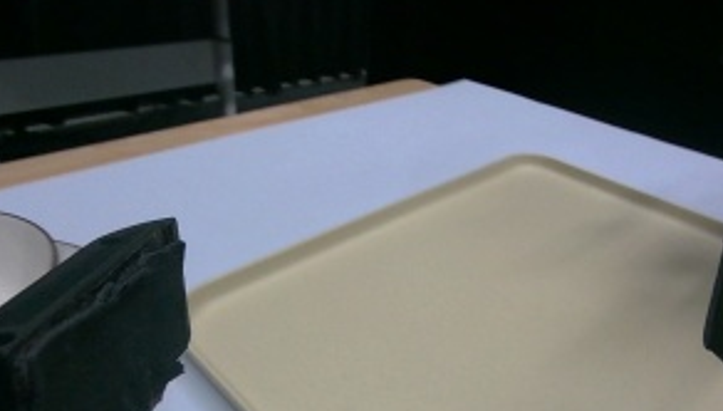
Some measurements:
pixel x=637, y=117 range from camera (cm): 101
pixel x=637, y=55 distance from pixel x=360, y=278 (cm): 90
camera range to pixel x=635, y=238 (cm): 41
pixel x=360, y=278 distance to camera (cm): 35
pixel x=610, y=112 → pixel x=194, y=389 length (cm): 103
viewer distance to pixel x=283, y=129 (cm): 57
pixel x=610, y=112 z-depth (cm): 106
